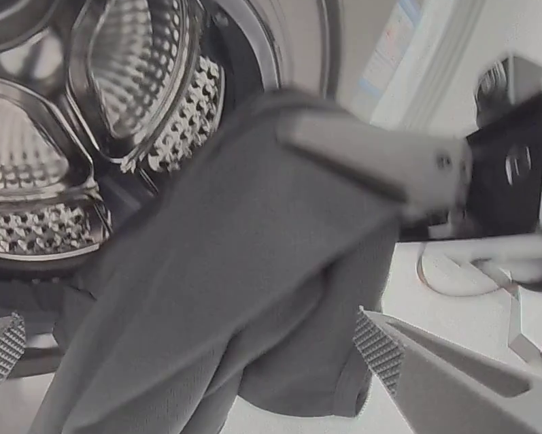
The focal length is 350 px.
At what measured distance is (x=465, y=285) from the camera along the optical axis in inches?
77.65

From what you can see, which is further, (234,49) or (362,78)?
(362,78)

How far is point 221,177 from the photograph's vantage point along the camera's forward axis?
0.140 meters

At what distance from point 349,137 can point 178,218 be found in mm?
75

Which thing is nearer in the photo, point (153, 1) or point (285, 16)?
point (285, 16)

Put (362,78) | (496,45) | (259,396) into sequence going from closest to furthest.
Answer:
1. (259,396)
2. (362,78)
3. (496,45)

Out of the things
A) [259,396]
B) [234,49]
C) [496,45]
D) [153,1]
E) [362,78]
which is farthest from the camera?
[496,45]

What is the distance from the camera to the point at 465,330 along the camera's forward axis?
150.2 cm

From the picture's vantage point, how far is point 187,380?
0.149 m

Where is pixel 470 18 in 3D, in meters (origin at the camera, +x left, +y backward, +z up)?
(-1.241, -1.801, 1.081)

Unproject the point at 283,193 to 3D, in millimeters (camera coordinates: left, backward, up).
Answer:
(-5, -137, 9)

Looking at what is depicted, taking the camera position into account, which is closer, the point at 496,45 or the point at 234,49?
the point at 234,49

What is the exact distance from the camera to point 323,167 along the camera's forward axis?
0.136 m

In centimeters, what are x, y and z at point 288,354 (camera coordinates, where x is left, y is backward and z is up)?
(-1.1, -18.7, -7.2)

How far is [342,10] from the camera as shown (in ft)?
0.861

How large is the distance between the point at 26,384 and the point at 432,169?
392 mm

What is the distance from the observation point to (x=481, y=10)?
183.7cm

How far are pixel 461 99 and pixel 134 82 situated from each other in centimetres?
212.0

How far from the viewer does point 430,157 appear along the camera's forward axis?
12.5 centimetres

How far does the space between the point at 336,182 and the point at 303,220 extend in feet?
0.063

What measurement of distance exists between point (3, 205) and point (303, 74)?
1.506 ft

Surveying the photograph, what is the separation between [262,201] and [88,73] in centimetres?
41.3

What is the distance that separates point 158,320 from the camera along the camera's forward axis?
0.143 meters
